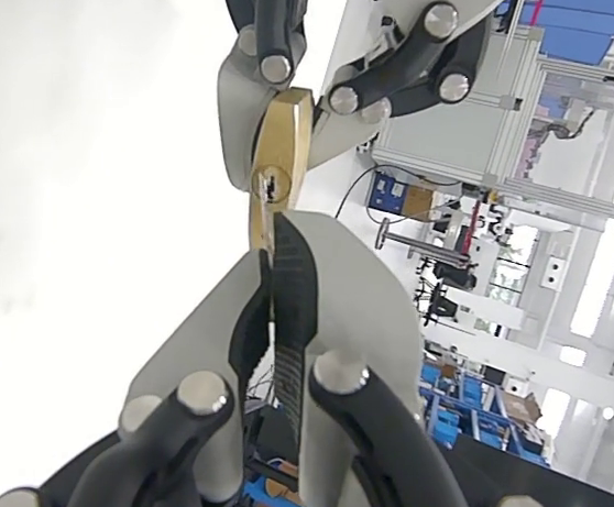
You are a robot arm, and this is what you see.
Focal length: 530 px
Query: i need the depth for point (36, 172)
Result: It's roughly 9.0 in from the lens.
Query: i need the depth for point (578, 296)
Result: It's roughly 247.8 in from the lens.
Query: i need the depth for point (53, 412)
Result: It's roughly 11.4 in from the lens.
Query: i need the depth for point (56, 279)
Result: It's roughly 10.3 in from the lens.
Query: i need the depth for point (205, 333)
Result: It's roughly 3.9 in from the lens.
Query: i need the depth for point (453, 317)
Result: It's roughly 256.8 in from the lens.
